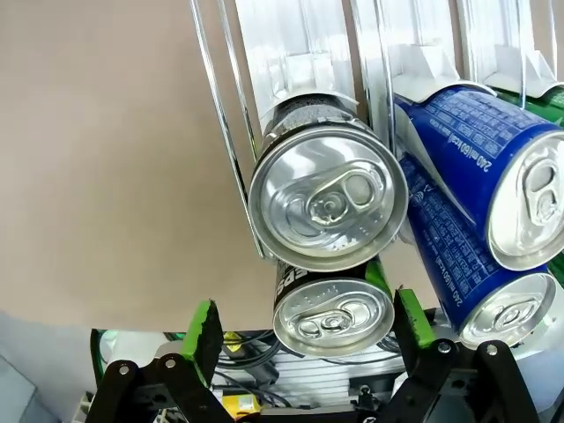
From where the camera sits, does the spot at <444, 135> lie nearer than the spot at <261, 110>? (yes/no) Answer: Yes
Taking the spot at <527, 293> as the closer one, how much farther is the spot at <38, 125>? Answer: Looks like 4.5 inches.
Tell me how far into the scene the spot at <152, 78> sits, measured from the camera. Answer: Approximately 7.7 inches.
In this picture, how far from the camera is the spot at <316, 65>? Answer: Roughly 6.7 inches.
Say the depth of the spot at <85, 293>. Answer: Roughly 12.1 inches.
